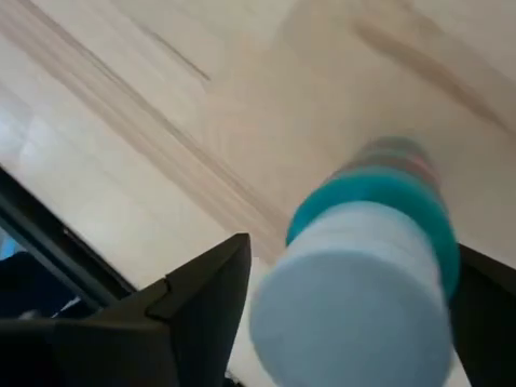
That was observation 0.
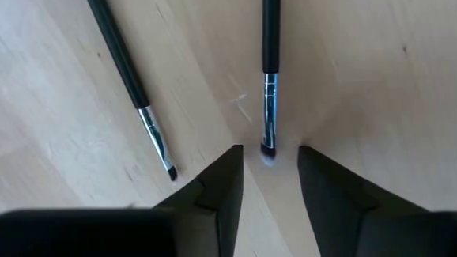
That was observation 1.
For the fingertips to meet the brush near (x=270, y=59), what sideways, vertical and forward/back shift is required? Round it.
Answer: 0 centimeters to the left / 4 centimeters up / 1 centimeter back.
